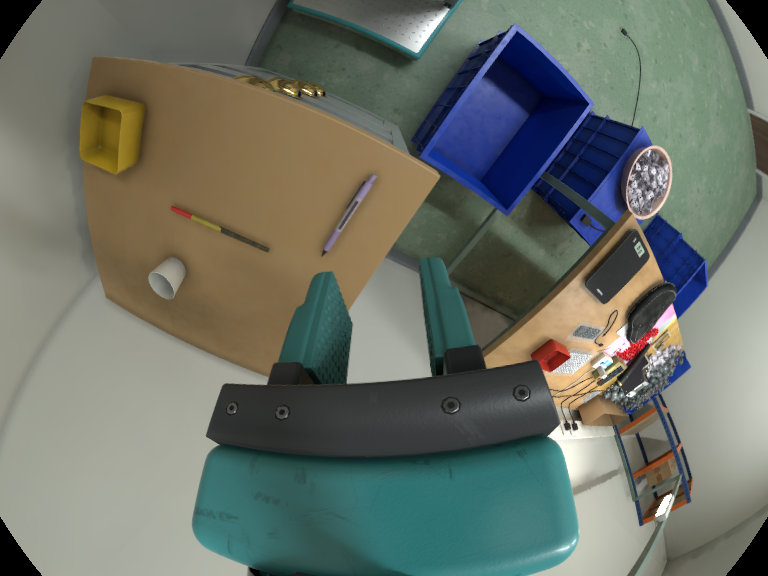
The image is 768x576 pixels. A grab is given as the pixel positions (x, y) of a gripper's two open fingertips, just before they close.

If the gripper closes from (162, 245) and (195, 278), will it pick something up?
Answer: No

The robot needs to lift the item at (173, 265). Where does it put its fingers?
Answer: [[158, 256], [189, 281]]

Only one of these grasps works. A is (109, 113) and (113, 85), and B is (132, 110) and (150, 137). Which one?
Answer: A

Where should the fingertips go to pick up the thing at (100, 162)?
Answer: [[114, 115], [119, 85]]

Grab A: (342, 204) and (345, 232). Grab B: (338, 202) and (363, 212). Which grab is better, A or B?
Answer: B

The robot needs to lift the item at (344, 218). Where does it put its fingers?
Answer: [[335, 204], [358, 221]]

